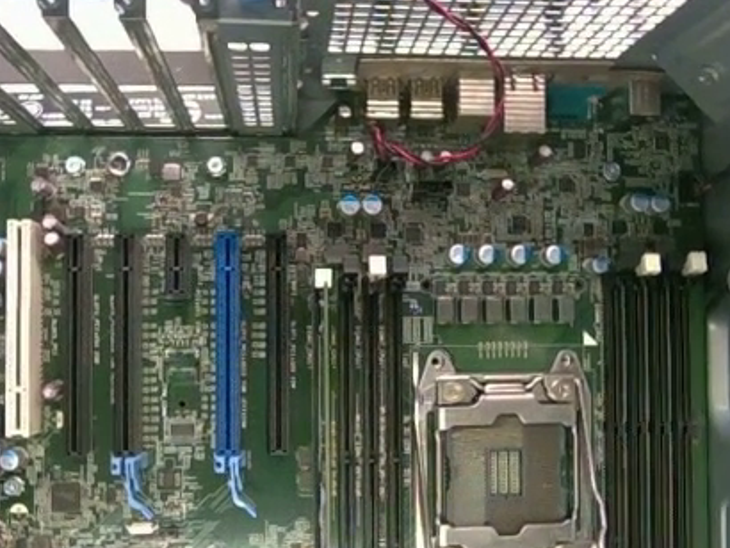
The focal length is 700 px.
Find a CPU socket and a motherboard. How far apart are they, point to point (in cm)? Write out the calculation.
CPU socket: at (508, 495), depth ≈ 29.8 cm
Motherboard: at (266, 369), depth ≈ 29.6 cm
Difference across the image ≈ 11.6 cm
Depth difference = 29.8 − 29.6 = 0.2 cm
Total distance = √(difference across the image² + depth difference²) = √(11.6² + 0.2²) = 11.6 cm
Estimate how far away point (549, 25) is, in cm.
24.1
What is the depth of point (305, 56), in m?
0.263
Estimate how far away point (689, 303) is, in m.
0.305
